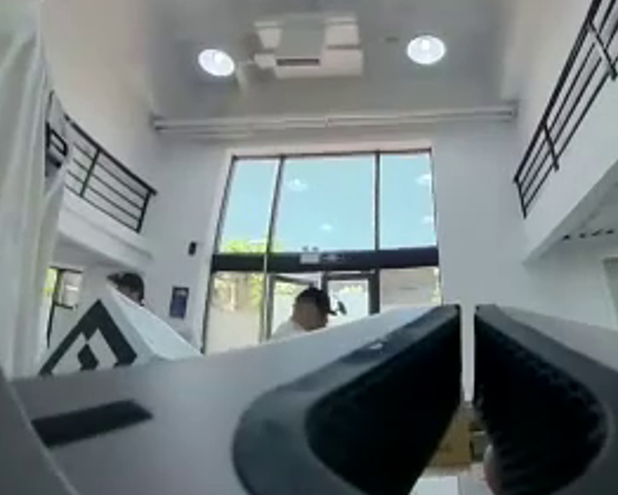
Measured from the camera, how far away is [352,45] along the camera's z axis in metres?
4.24

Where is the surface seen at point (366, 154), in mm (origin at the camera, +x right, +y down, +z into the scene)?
(833, -1405, 5397)

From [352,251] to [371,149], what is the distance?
1.56 meters

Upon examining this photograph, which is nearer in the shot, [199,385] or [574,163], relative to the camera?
[199,385]

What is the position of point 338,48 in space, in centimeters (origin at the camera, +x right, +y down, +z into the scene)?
(23.3, -259.7, 435.0)

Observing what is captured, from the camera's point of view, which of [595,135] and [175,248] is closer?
[595,135]

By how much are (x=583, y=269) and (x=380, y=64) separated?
13.667 ft

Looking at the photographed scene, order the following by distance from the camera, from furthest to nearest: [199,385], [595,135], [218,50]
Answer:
1. [218,50]
2. [595,135]
3. [199,385]

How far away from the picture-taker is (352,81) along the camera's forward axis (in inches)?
190.46

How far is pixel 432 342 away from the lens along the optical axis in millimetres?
99

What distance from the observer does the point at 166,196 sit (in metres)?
6.17

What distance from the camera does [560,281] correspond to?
13.538 feet

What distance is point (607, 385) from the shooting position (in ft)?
0.18

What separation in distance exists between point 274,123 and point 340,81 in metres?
1.30

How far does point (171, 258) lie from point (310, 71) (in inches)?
137.28

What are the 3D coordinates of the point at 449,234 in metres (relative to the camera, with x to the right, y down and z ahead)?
(1.872, -0.116, 4.709)

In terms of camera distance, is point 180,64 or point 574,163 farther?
point 180,64

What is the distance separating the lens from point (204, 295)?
18.523 ft

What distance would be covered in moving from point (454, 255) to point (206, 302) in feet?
11.76

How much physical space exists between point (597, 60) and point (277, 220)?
15.567ft

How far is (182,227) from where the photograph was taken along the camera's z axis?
597.2cm

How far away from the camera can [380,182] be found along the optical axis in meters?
5.25

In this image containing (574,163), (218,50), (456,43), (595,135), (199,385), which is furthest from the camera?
(218,50)
